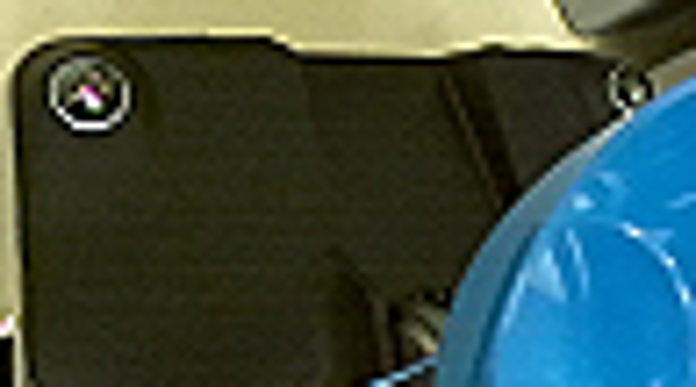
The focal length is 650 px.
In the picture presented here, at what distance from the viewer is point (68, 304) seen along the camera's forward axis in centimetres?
43.3

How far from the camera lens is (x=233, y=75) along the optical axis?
52.5 cm

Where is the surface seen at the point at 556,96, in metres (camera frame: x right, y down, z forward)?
(0.213, -0.100, 0.668)

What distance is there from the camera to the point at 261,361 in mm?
452

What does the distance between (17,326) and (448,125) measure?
41.4cm

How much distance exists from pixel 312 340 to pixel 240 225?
9.9cm

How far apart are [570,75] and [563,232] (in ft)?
1.814

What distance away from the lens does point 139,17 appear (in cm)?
82.2

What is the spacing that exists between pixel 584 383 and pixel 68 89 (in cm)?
40.3

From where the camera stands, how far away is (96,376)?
424mm

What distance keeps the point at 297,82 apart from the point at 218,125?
0.079 meters

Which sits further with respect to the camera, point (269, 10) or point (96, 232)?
point (269, 10)

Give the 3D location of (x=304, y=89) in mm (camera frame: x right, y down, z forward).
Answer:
(-36, -87, 541)

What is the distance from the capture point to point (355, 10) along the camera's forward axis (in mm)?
925

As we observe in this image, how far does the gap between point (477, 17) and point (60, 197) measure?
0.729m

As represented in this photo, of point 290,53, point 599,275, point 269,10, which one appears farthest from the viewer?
point 269,10

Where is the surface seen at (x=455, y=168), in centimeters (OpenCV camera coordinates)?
(10.3, -2.5, 62.4)

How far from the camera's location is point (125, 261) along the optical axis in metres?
0.452

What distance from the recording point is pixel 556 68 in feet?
2.252

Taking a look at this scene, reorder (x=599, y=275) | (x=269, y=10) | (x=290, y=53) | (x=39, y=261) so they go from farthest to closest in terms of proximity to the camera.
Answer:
(x=269, y=10)
(x=290, y=53)
(x=39, y=261)
(x=599, y=275)

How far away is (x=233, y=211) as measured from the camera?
1.595 ft

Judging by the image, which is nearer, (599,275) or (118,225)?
(599,275)

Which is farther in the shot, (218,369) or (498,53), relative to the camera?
(498,53)
